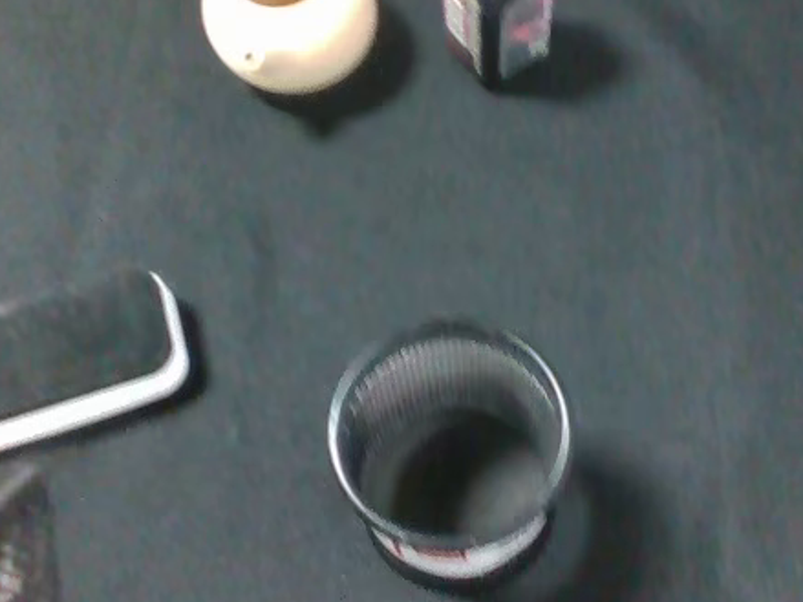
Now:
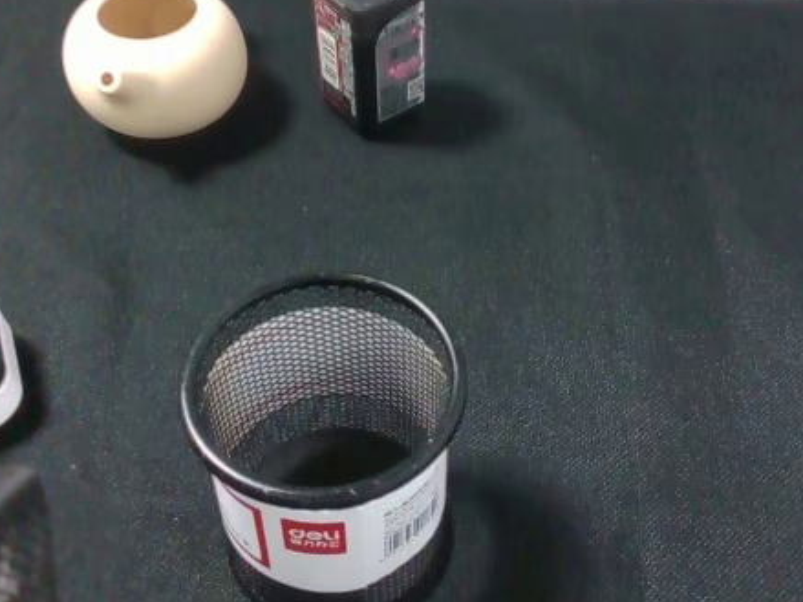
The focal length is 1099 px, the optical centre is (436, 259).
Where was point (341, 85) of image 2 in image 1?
[466, 44]
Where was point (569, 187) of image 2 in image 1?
[683, 152]
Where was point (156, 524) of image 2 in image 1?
[305, 485]
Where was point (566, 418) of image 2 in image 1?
[662, 402]
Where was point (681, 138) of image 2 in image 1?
[800, 95]
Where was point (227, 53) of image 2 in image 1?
[358, 18]
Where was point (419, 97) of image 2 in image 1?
[543, 51]
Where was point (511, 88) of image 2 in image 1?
[632, 31]
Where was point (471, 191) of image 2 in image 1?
[586, 154]
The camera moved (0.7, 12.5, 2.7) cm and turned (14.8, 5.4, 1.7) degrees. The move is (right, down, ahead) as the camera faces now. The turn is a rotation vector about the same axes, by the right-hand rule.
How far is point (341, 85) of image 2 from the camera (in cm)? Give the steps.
Same point in image 1: (466, 44)
Lens distortion: small
Corrected for the turn = (466, 44) rotated by (-14.8, -5.4, -1.7) degrees = (360, 331)
Shift in y = 331 − 85 = 246 px
Pixels from centre = 331 − 259 = 72 px
Depth = (focal length × move down − pixels from centre × move ahead) / shift = (1099 × 12.5 − 72 × 2.7) / 246 = (13737.5 − 194.4) / 246 = 13543.1 / 246 = 55.1 cm
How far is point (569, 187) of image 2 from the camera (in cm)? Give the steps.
Same point in image 1: (683, 152)
Lens distortion: small
Corrected for the turn = (683, 152) rotated by (-14.8, -5.4, -1.7) degrees = (578, 432)
Shift in y = 432 − 187 = 245 px
Pixels from centre = 432 − 259 = 173 px
Depth = (focal length × move down − pixels from centre × move ahead) / shift = (1099 × 12.5 − 173 × 2.7) / 245 = (13737.5 − 467.1) / 245 = 13270.4 / 245 = 54.2 cm
